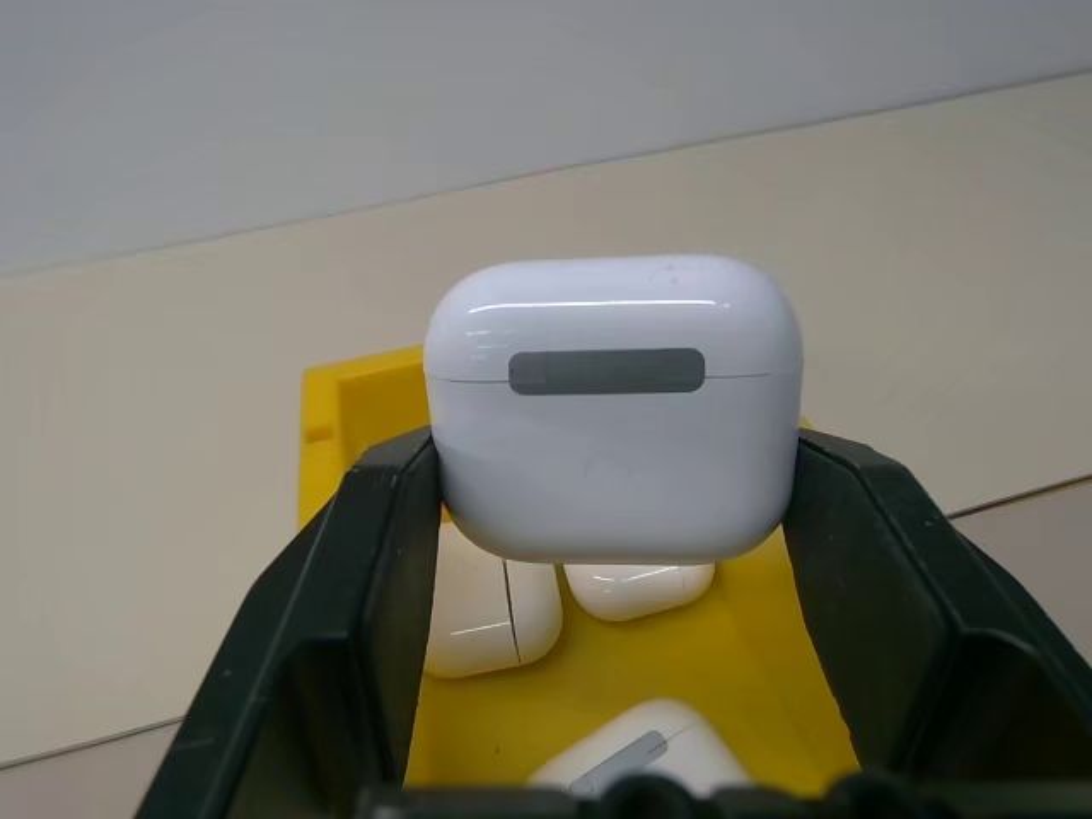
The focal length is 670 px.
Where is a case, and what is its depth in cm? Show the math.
Position in the image: (616, 396)
Edges: (430, 410), (797, 410)
Apparent size = 797 - 430 = 367 px
Real size ≈ 4.7 cm
Depth = focal length * real size / apparent size = 670 * 4.7 / 367 = 8.6 cm
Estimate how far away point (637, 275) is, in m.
0.08
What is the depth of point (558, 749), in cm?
17.2
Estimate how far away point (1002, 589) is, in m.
0.06
